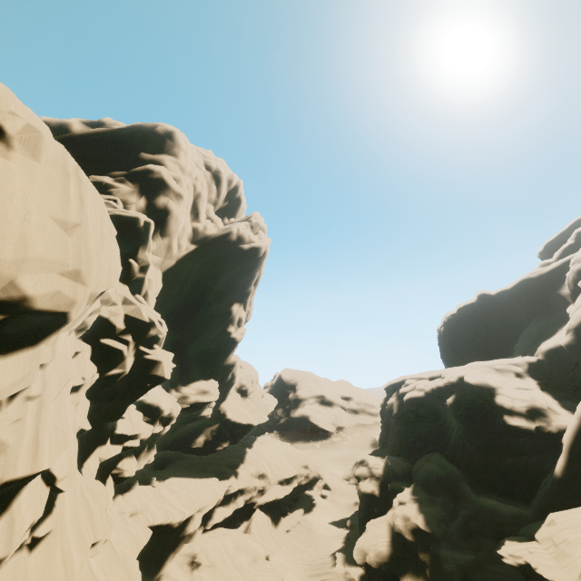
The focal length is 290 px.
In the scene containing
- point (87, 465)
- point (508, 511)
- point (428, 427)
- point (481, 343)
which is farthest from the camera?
point (481, 343)

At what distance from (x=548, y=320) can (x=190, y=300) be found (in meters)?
45.0

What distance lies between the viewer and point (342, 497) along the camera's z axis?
49.5m

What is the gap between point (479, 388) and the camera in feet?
90.1

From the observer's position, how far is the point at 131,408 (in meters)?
21.4

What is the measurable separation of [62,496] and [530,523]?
29622 mm

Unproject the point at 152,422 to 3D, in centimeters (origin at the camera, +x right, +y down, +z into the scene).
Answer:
(-1133, 1088, 2394)

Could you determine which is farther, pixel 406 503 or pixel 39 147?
pixel 406 503

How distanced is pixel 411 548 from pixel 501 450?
1170 cm

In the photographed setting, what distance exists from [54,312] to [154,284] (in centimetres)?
1530

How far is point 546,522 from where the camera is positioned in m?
18.8

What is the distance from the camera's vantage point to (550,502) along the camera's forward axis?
21.0 m

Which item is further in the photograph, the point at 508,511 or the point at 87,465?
the point at 508,511

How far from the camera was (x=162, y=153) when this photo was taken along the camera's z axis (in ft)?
85.8

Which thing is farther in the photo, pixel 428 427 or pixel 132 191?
pixel 428 427

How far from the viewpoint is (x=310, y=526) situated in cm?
3878

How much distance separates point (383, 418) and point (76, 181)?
51.7 meters

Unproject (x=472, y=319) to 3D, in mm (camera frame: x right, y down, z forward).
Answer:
(32248, 5066, 51469)

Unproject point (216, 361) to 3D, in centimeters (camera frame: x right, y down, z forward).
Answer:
(-966, 931, 3794)

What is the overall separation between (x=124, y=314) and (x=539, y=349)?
4183cm

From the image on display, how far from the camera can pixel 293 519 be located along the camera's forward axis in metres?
39.1

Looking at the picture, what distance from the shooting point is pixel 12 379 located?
620cm

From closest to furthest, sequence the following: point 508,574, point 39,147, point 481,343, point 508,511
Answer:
1. point 39,147
2. point 508,574
3. point 508,511
4. point 481,343
